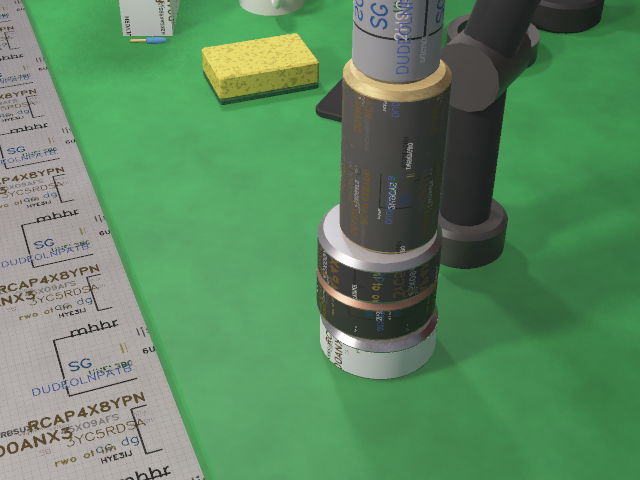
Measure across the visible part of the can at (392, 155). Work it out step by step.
Real size ~ 6.4 cm
Edges: (341, 154), (443, 157)
Apparent size = sqrt((443 - 341)**2 + (157 - 154)**2) = 102 px
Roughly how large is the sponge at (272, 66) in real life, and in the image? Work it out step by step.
Real size ~ 11.5 cm
Edges: (205, 77), (316, 59)
Apparent size = sqrt((316 - 205)**2 + (77 - 59)**2) = 112 px
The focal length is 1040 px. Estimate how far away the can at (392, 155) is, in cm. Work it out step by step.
Depth = focal length * real size / apparent size = 1040 * 6.4 / 102 = 65.3 cm
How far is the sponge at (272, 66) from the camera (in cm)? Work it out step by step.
Depth = focal length * real size / apparent size = 1040 * 11.5 / 112 = 106.8 cm
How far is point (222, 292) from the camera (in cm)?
81.4
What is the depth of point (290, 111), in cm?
102.9
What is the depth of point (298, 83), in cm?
105.3
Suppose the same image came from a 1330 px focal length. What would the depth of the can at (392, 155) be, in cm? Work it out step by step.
Depth = focal length * real size / apparent size = 1330 * 6.4 / 102 = 83.5 cm
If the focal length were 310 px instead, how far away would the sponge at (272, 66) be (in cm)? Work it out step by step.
Depth = focal length * real size / apparent size = 310 * 11.5 / 112 = 31.8 cm
